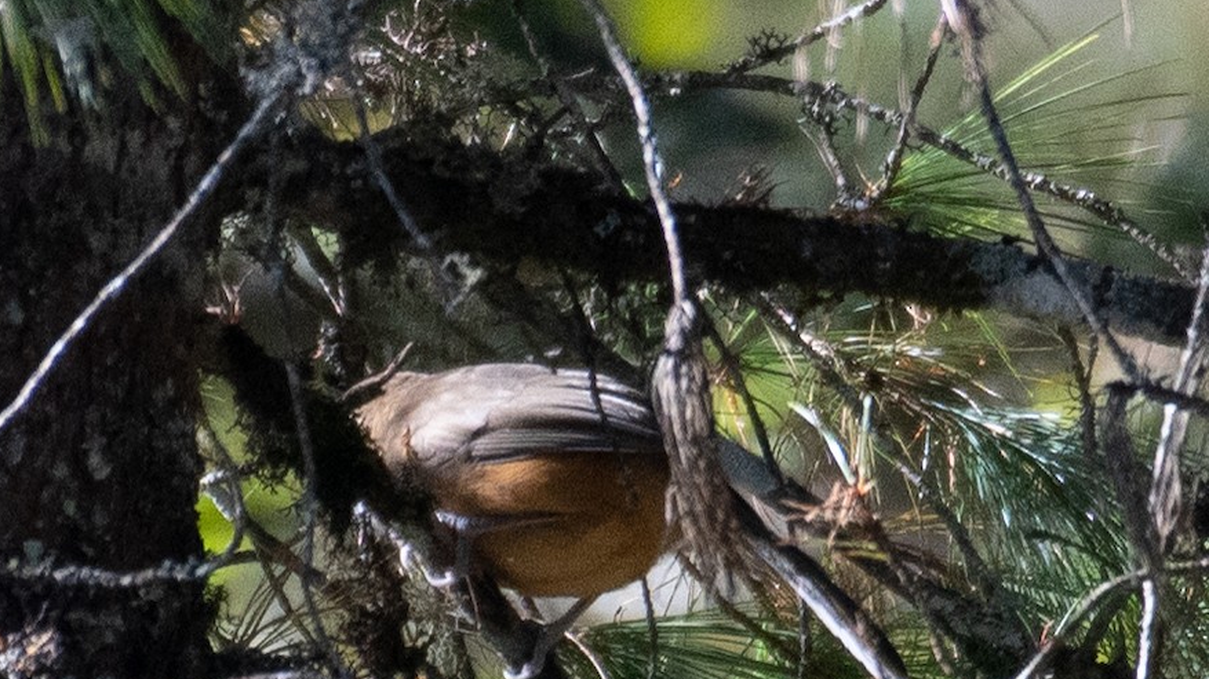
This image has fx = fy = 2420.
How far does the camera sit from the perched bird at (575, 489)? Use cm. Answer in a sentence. Along the camera's viewing axis, the perched bird at (575, 489) is 87 centimeters out.
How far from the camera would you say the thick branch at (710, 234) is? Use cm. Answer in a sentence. Relative to the camera, the thick branch at (710, 234) sits at a depth of 79 centimeters.
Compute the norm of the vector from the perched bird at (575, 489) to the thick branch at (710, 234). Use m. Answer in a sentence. The segment joining the perched bird at (575, 489) and the thick branch at (710, 234) has a length of 0.12 meters.
